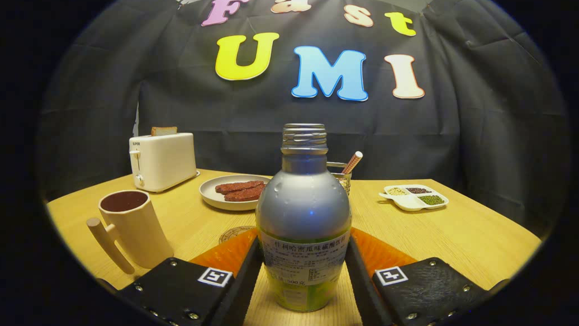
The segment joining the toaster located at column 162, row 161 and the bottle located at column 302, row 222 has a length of 45.4 cm.
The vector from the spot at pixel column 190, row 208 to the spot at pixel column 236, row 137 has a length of 44.0 cm.
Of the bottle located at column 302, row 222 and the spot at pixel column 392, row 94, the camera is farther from the spot at pixel column 392, row 94.
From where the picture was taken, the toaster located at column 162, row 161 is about 39.3 cm away.
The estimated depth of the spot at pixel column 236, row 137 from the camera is 70.4 cm.
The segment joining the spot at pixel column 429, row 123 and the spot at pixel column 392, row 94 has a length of 23.1 cm.
